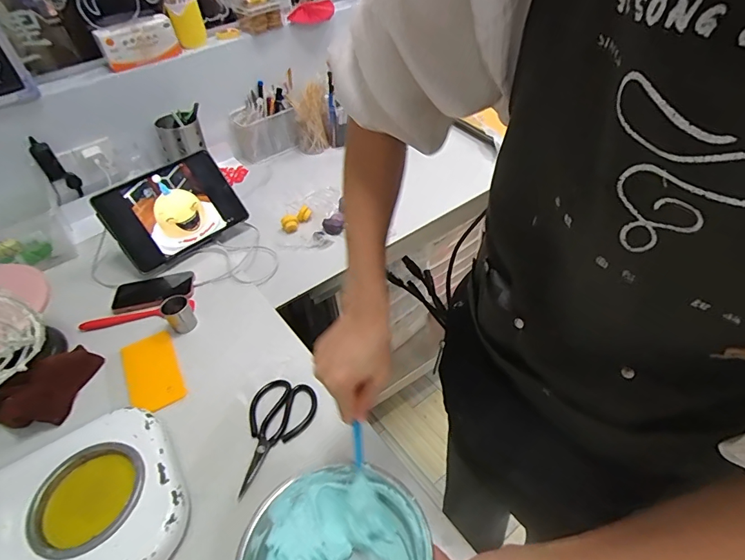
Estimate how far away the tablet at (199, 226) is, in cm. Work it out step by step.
Opposite edges: (116, 241), (223, 174)
Real span ≈ 26.1 cm
Apparent span = sqrt((223 - 116)^2 + (241 - 174)^2) = 126 px
Focal length ≈ 440 px
Depth = focal length * real span / apparent span = 440 * 26.1 / 126 = 91.1 cm
